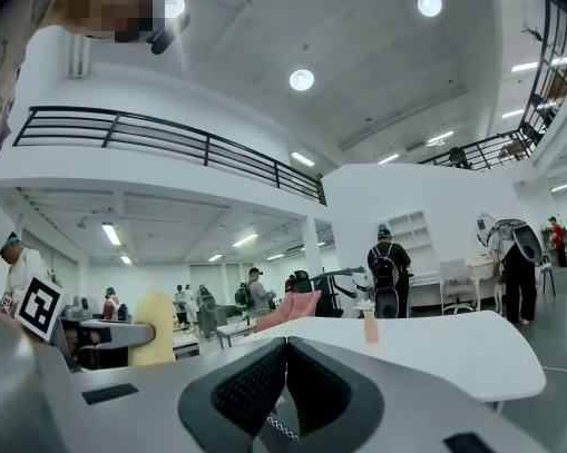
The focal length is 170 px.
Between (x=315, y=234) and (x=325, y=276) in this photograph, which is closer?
(x=325, y=276)

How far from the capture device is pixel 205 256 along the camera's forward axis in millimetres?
5907

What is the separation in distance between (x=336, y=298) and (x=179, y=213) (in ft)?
10.916

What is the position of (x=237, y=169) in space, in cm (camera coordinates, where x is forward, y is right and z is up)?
(305.1, -83.4, 105.6)

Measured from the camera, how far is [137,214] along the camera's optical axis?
8.795 feet

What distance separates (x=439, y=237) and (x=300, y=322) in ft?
9.888

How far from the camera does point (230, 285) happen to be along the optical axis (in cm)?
611.2

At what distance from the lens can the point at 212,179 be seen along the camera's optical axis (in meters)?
2.393

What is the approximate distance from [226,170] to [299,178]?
1.931 metres

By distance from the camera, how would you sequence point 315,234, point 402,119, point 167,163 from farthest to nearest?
point 402,119 > point 315,234 > point 167,163

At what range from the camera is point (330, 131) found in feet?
19.636

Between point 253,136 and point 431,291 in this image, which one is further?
point 253,136

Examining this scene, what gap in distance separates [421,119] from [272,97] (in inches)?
216.51

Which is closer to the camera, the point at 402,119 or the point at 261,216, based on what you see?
the point at 261,216

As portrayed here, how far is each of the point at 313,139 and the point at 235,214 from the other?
3.723 m

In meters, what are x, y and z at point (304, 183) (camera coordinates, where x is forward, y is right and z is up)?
(4.668, 0.578, 1.213)

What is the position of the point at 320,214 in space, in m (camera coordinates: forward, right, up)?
(4.050, 0.884, 0.307)

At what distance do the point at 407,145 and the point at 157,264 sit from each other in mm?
11384

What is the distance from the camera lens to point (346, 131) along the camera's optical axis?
19.638 ft

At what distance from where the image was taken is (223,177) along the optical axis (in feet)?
8.292

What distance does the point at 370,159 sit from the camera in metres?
7.480

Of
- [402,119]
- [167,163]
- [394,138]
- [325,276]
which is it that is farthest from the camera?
[394,138]

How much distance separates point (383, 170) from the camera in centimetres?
335.2
